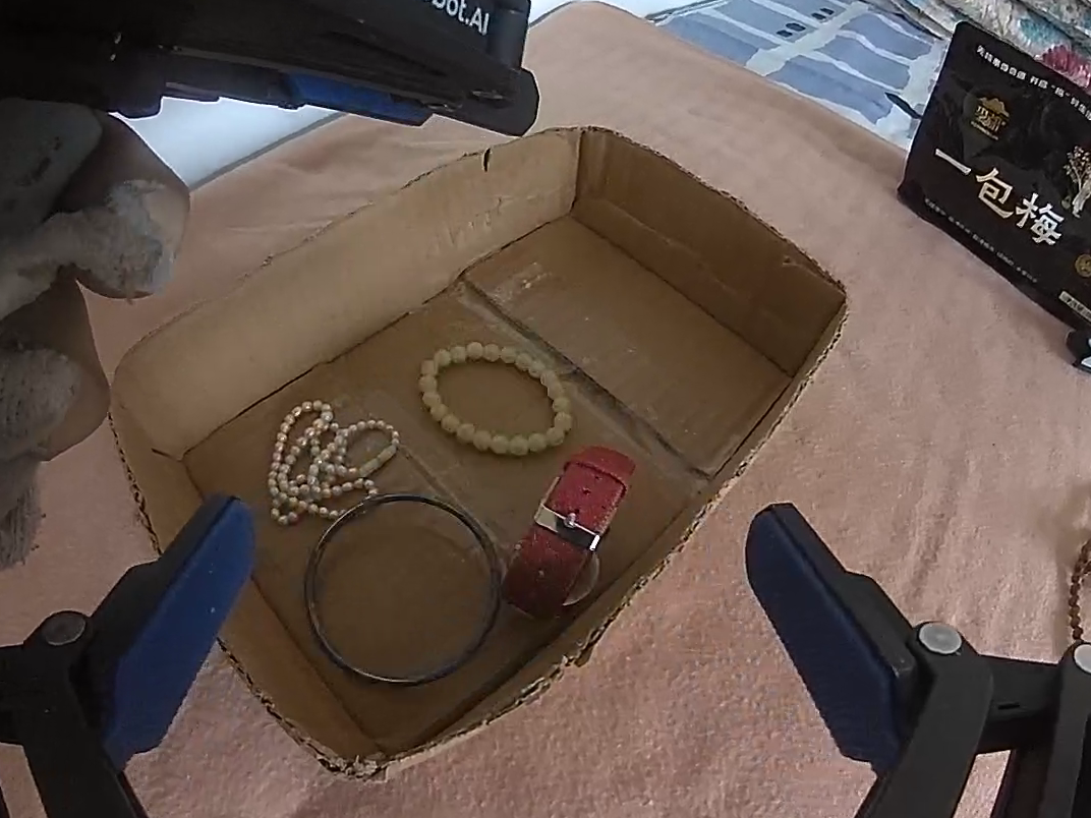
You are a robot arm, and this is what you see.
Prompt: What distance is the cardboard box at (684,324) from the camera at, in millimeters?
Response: 298 millimeters

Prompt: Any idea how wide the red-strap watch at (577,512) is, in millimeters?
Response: 20 millimeters

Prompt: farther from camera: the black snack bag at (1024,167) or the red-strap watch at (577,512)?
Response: the black snack bag

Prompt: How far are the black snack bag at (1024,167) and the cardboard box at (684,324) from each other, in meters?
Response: 0.292 meters

